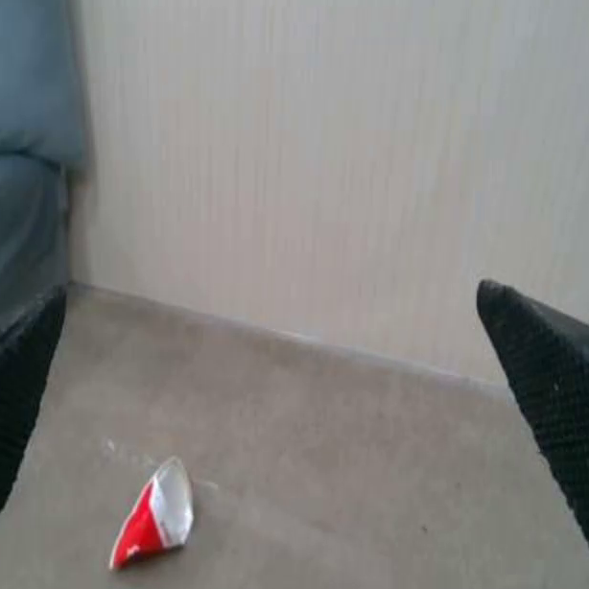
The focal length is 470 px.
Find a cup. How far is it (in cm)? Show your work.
Pixel: (153, 517)
Endpoints: (133, 507), (187, 537)
Span in the image = sqrt((187 - 133)**2 + (537 - 507)**2) = 62 px
Real span ~ 8.5 cm
Depth = focal length * real span / span in the image = 470 * 8.5 / 62 = 64.4 cm
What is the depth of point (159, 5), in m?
1.018
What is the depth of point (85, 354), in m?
1.066
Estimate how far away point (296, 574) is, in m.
0.661
